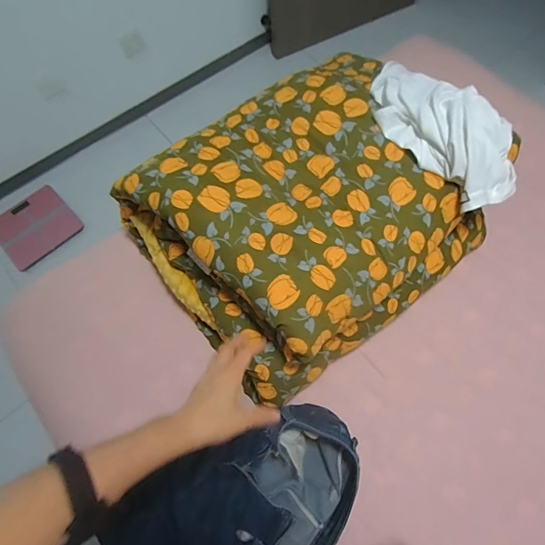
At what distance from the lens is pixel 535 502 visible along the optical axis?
73.1 cm

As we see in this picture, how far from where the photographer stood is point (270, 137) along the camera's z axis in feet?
2.503

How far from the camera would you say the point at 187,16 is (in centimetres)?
152.7

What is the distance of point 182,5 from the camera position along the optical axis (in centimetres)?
148.4

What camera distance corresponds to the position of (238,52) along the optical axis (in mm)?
1771

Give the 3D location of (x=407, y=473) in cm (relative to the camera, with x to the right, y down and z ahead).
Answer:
(26.0, 38.8, 76.7)

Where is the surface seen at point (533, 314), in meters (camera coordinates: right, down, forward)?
(0.548, 0.088, 0.834)

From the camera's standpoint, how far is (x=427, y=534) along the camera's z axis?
71.4 centimetres

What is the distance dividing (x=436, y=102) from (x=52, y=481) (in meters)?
0.764

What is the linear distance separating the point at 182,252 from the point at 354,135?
0.395 metres

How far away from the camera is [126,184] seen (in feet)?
2.426

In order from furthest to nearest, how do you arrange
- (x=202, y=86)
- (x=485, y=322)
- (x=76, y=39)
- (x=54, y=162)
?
(x=202, y=86) → (x=54, y=162) → (x=76, y=39) → (x=485, y=322)

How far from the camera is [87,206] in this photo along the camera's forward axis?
1726 millimetres

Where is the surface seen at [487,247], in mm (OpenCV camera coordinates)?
(479, -57, 886)

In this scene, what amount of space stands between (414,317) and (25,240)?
1354mm

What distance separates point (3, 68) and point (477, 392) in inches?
62.08

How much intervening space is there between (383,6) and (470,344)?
172.0 cm

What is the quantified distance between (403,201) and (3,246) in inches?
56.38

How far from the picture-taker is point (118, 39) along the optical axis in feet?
4.642

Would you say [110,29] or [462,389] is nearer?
[462,389]

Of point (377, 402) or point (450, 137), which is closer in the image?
point (450, 137)

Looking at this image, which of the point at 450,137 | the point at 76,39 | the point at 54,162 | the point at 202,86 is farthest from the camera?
the point at 202,86
